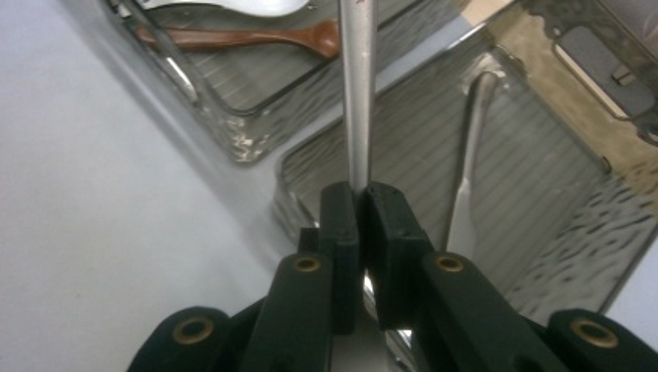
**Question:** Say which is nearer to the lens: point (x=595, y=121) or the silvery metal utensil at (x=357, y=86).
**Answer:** the silvery metal utensil at (x=357, y=86)

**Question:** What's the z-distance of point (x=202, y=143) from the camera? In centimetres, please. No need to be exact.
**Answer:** about 22 centimetres

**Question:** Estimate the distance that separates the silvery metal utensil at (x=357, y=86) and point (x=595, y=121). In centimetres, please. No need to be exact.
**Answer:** about 29 centimetres

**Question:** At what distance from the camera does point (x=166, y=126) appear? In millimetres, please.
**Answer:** about 219 millimetres

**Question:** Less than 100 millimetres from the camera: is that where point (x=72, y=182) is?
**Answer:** no

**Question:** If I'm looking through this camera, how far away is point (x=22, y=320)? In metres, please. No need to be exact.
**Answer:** about 0.17 metres

